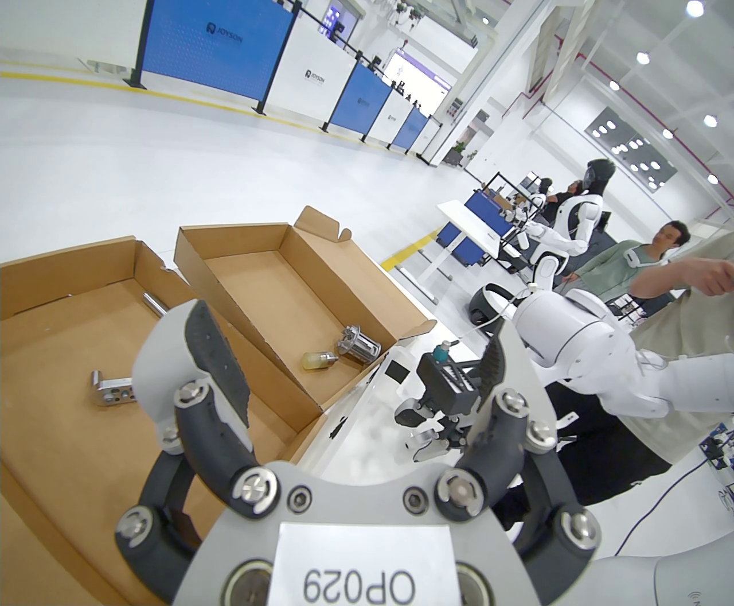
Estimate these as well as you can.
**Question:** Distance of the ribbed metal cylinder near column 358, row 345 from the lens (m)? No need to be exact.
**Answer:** 0.5 metres

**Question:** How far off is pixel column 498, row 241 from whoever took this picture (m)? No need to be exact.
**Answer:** 2.4 metres

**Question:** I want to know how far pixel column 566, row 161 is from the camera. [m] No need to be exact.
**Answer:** 5.9 metres

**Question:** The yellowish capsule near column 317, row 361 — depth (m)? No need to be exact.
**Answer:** 0.4 metres

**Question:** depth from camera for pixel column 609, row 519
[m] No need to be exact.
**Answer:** 1.9 metres

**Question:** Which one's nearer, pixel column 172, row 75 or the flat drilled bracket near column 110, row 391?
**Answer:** the flat drilled bracket near column 110, row 391

